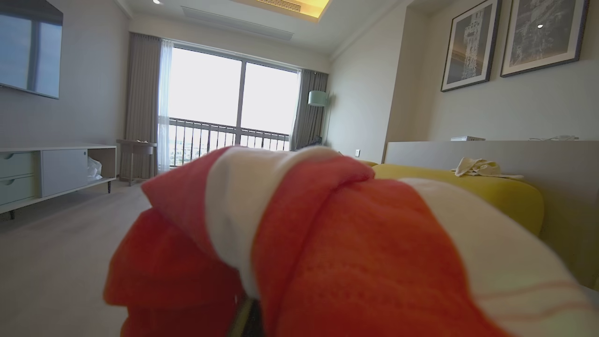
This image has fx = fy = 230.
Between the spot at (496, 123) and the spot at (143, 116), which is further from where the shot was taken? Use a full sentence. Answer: Of the spot at (143, 116) and the spot at (496, 123), the more remote from the camera is the spot at (143, 116).
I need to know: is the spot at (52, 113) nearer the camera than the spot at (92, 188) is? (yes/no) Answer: Yes.
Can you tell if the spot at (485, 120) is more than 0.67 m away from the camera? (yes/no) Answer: Yes.
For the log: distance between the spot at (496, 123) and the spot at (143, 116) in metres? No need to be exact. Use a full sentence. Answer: In the real scene, the spot at (496, 123) and the spot at (143, 116) are separated by 3.6 m, point to point.
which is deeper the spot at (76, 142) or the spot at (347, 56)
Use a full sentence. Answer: Looking at the spot at (76, 142) and the spot at (347, 56), the one further back is the spot at (347, 56).
